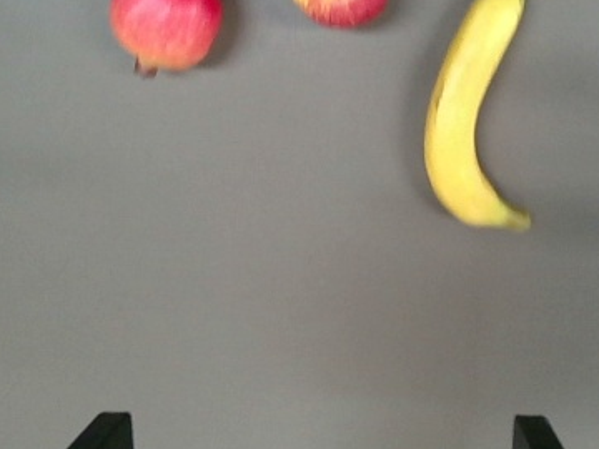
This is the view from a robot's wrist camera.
Of the pair the point at column 408, row 95 and the point at column 15, row 235, the one farther out is the point at column 15, row 235.
Of the pair the point at column 102, row 301 and the point at column 559, row 198, the one farther out is the point at column 102, row 301.
The camera is separated from the point at column 120, row 210 by 0.56 m.
Relative to the camera, the point at column 345, row 306 sits at a depth of 0.56 m.
The point at column 546, row 308 is at a depth of 0.53 m.
